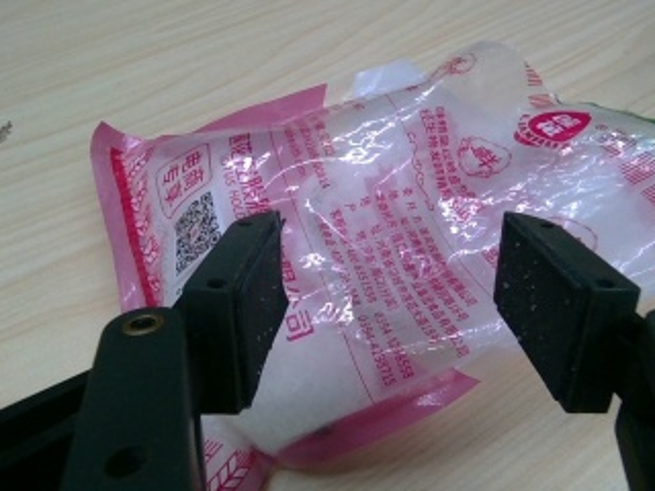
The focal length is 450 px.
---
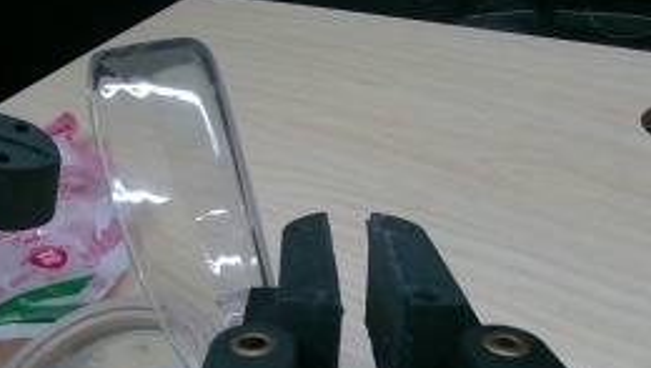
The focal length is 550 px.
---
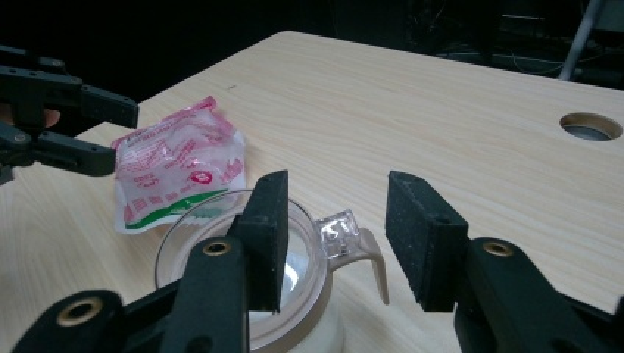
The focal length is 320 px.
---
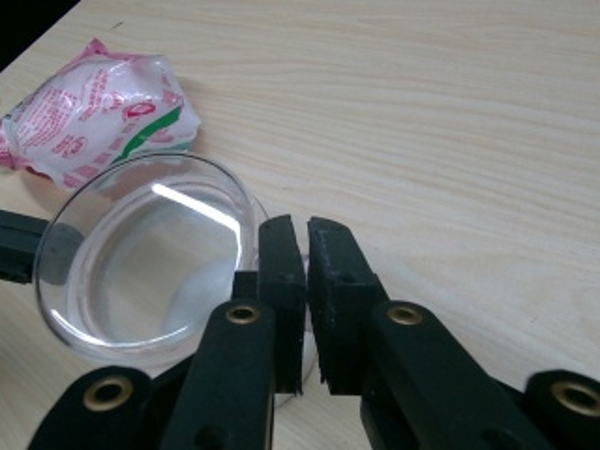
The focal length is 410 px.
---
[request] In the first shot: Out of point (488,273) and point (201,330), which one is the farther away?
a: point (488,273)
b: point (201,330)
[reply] a
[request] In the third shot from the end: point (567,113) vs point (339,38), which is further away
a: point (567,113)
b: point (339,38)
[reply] b
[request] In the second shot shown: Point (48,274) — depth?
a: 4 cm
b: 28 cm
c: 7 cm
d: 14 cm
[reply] b
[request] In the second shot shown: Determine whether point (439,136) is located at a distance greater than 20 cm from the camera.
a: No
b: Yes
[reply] b
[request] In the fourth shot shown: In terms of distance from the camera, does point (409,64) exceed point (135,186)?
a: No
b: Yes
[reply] b
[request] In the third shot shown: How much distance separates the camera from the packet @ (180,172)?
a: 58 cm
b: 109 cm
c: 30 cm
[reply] c
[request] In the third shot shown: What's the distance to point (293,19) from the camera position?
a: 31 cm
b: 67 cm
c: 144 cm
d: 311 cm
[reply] c
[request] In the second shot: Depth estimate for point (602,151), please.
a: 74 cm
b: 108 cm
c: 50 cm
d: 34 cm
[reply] d
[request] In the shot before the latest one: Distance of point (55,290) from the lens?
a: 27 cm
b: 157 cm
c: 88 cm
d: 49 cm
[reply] a
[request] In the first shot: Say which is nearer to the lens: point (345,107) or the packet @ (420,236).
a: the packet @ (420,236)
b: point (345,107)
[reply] a
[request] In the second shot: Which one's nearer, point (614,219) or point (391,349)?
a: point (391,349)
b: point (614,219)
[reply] a
